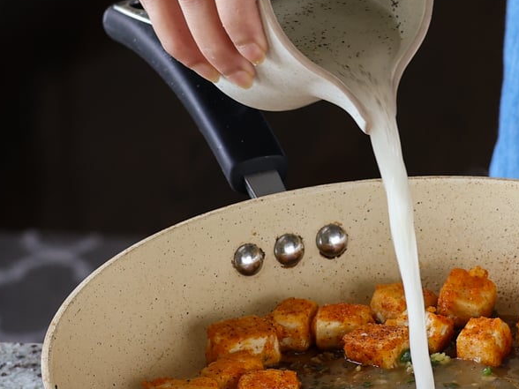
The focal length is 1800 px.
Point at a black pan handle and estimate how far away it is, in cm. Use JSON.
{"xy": [206, 108], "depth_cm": 76.4}
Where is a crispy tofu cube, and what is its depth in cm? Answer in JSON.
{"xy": [243, 339], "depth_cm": 72.7}
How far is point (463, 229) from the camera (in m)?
0.784
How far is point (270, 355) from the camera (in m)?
0.734
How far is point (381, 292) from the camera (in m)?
0.769
